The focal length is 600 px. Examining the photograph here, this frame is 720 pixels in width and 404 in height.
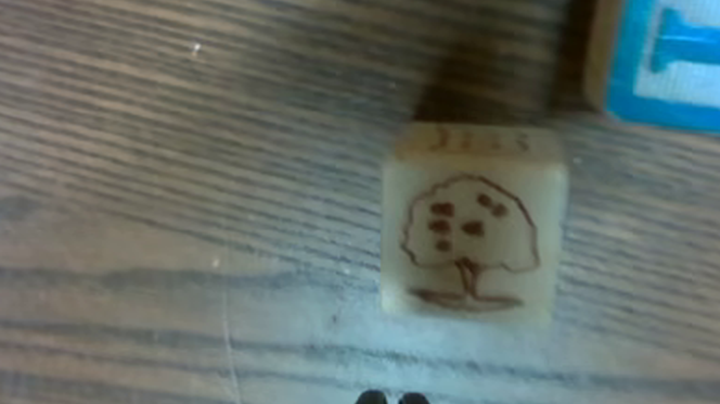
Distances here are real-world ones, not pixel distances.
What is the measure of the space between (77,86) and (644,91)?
121 millimetres

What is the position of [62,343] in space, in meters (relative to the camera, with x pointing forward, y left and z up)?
(0.168, 0.081, -0.039)

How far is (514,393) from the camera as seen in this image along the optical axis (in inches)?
5.57

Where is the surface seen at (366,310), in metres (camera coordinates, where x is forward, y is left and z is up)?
(0.143, -0.002, -0.026)

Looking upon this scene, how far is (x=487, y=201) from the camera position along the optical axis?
0.310ft

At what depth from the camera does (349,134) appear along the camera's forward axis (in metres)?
0.130

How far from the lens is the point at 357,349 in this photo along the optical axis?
14.7cm

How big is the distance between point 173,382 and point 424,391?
6.8cm

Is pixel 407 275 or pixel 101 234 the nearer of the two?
pixel 407 275

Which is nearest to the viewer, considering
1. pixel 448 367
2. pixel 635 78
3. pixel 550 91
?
pixel 635 78

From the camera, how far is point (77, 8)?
0.135 meters

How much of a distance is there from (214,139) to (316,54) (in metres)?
0.031

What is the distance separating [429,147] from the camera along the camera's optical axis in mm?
99

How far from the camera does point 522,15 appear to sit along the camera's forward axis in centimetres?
11.5

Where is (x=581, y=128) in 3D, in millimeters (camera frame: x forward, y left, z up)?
(119, -45, 15)

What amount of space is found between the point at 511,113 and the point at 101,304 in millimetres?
115

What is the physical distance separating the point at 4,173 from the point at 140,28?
5.5 cm

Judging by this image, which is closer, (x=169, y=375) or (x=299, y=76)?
(x=299, y=76)

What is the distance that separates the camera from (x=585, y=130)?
0.119m

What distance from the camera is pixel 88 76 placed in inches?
5.52

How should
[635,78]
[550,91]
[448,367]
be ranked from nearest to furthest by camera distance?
1. [635,78]
2. [550,91]
3. [448,367]

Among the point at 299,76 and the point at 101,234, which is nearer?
the point at 299,76

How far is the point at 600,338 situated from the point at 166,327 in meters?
0.107
